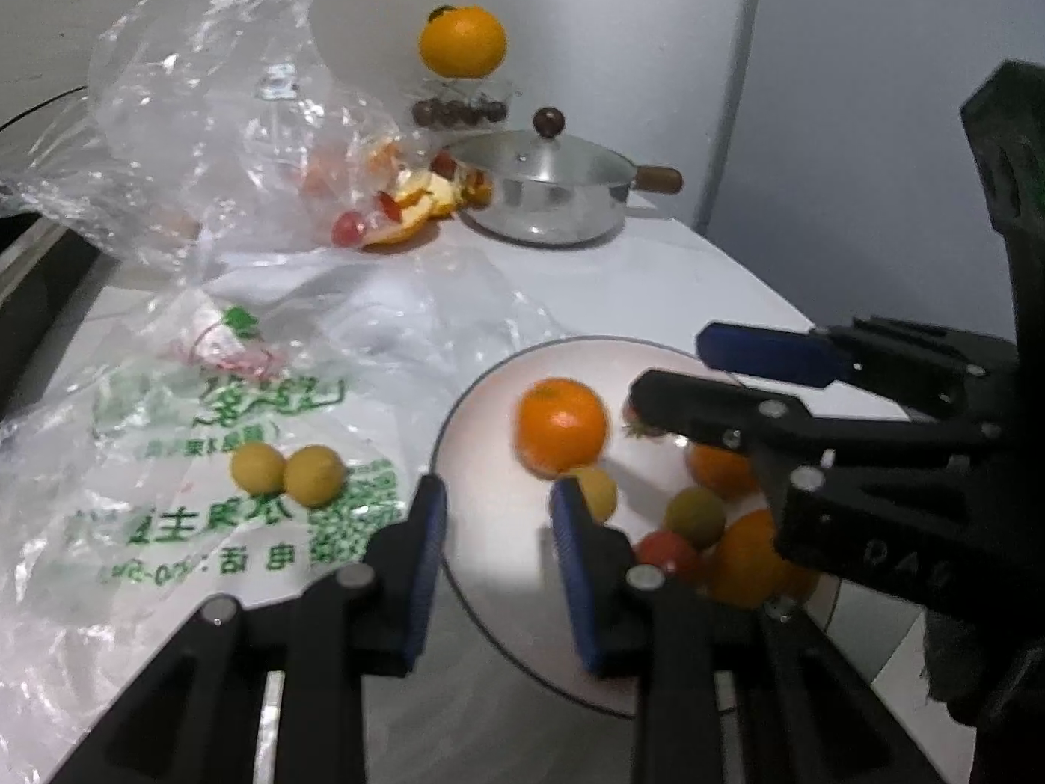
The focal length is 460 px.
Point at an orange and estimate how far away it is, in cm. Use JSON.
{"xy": [562, 425], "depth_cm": 17.3}
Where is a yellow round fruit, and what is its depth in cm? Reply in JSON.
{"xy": [313, 479], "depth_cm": 17.1}
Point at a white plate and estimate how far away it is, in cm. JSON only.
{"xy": [500, 556], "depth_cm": 15.8}
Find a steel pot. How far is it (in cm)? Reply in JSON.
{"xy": [558, 188], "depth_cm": 32.7}
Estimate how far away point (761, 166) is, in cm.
47.5
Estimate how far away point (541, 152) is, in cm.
36.9
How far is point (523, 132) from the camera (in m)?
0.376
